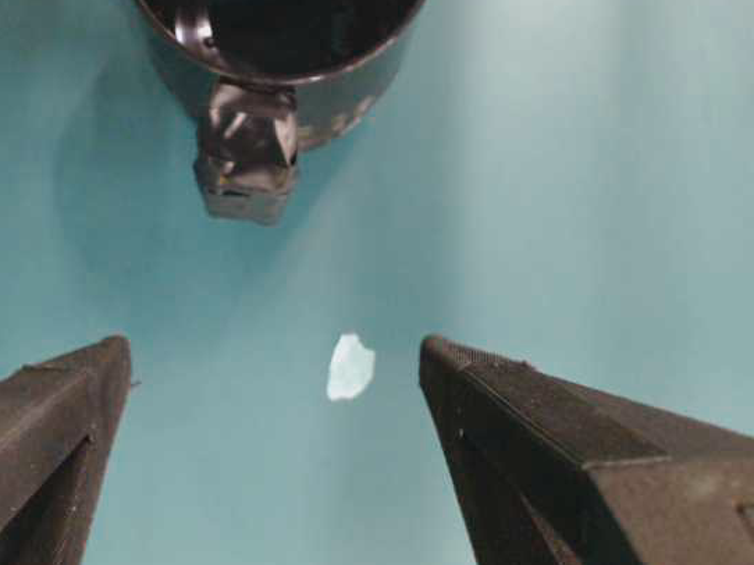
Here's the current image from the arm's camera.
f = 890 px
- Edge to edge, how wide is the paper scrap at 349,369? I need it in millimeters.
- I'd say 13 millimeters.
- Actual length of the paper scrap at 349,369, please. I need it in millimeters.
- Probably 19 millimeters.
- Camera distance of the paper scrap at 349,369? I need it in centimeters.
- I'd say 24.9 centimeters.
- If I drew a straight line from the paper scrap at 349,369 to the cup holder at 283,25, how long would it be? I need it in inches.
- That's roughly 3.9 inches.
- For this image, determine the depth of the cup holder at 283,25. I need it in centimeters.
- Somewhere near 25.1 centimeters.
